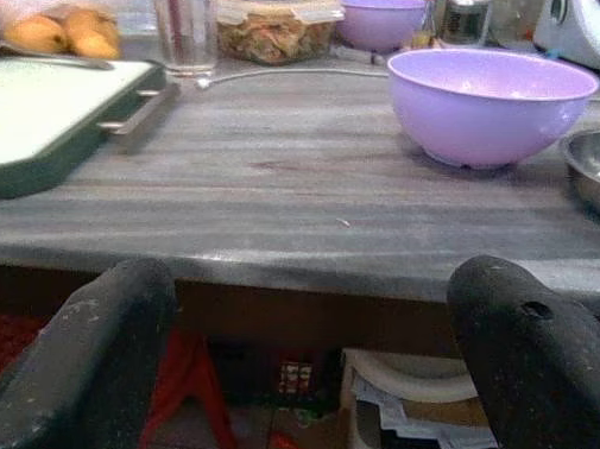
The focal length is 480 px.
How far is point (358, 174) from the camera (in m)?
0.32
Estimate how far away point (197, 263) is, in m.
0.24
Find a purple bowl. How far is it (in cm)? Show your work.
Position in the image: (492, 102)
Edge pixels: (393, 103), (581, 115)
Size in the image = sqrt((581 - 393)^2 + (115 - 103)^2) = 188 px
Actual size ≈ 11.0 cm
Distance from the camera = focal length * actual size / size in the image = 480 * 11.0 / 188 = 28.1 cm
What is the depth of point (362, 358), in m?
0.68
